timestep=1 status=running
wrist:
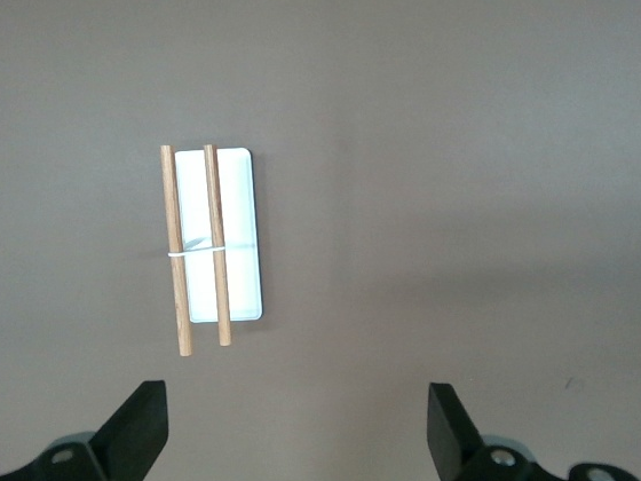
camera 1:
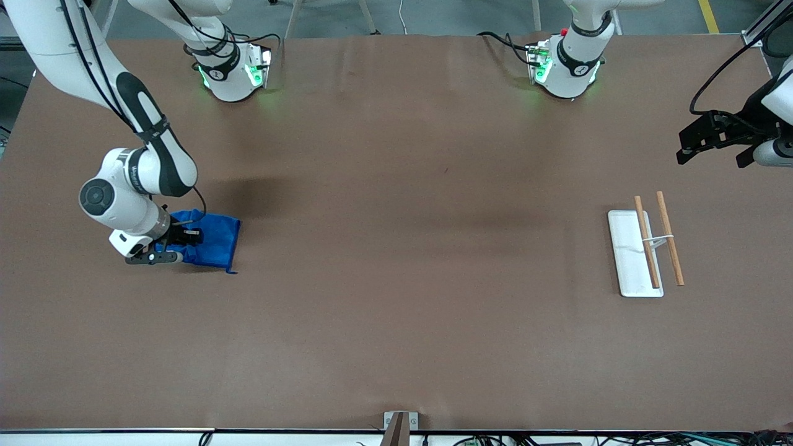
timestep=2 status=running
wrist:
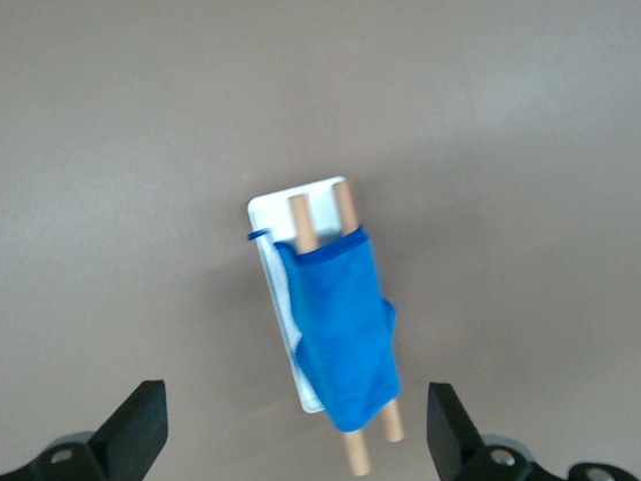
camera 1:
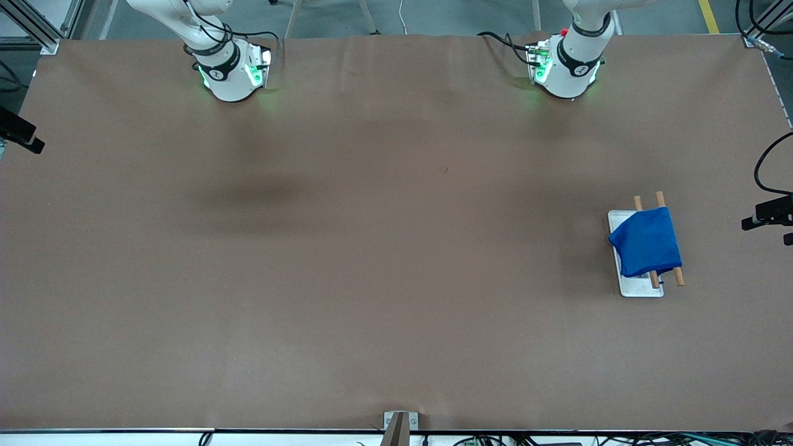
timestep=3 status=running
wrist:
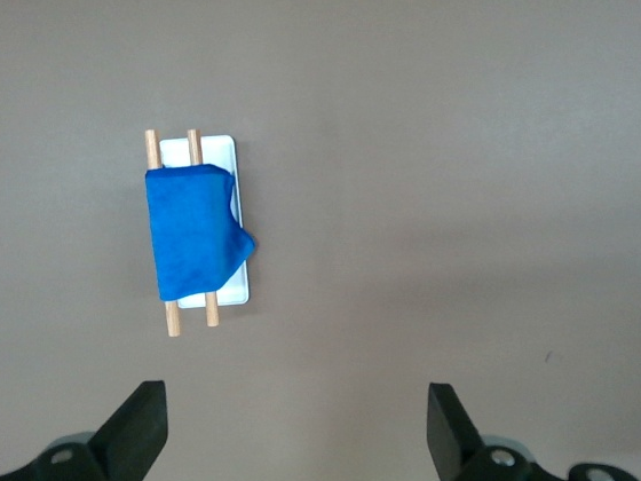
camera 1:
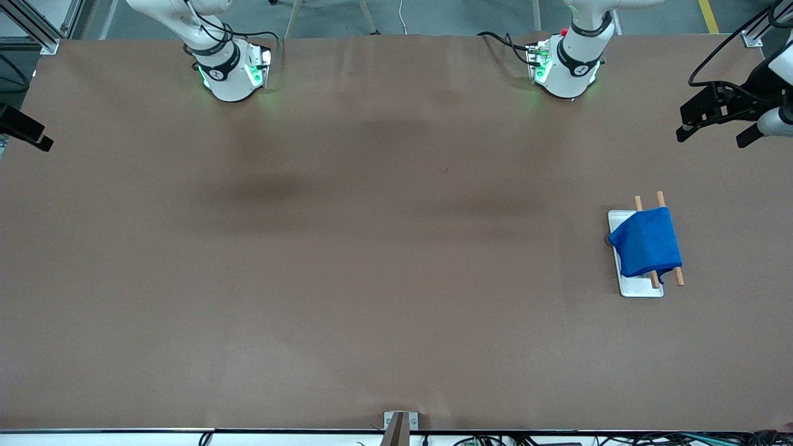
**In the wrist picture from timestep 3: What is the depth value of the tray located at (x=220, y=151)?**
24.3 in

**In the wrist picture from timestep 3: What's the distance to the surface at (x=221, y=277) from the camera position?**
22.0 in

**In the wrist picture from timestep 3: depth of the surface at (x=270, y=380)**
26.4 in

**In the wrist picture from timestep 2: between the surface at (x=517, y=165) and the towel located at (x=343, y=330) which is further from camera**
the surface at (x=517, y=165)

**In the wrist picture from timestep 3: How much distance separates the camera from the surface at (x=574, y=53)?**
24.4 in

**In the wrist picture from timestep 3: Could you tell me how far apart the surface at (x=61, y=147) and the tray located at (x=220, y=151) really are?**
8.9 in

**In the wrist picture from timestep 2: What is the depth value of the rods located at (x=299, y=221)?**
13.5 in

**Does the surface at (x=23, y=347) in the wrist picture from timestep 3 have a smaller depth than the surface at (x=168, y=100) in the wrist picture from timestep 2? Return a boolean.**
false

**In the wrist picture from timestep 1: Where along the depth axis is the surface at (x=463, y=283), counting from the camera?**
24.8 in

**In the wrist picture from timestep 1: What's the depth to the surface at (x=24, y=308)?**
25.3 in

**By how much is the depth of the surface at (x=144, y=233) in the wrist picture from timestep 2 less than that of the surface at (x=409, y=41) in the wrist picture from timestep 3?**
6.8 in

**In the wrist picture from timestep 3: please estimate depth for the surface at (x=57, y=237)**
25.2 in

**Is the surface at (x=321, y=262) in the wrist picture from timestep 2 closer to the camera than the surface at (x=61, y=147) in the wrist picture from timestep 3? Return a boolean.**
true

